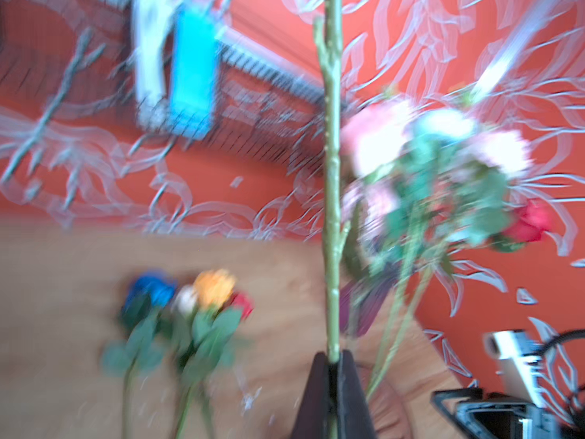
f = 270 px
Question: Give me the depth of the surface at (527, 291). Tell me briefly.
Answer: Roughly 59 centimetres.

Question: The surface at (509, 411) — depth? Tell me briefly.
Answer: Maybe 27 centimetres.

Question: How far off is the surface at (81, 325) from whoever took this picture? Tell me briefly.
Answer: Looks like 44 centimetres.

Question: Give me the range from the camera to the surface at (251, 431). Tell me briefly.
Answer: Roughly 41 centimetres.

Question: what is distance between the surface at (234, 404) and the surface at (509, 411)
Tell me briefly.
Answer: Close to 37 centimetres.

Question: How far is the surface at (234, 404) from me, looking through this camera? Tell me briefly.
Answer: 43 centimetres from the camera.

Question: depth of the surface at (329, 197)
Tell me briefly.
Answer: Maybe 8 centimetres.

Question: What's the camera depth reading for the surface at (412, 255)? Tell me briefly.
Answer: Close to 31 centimetres.

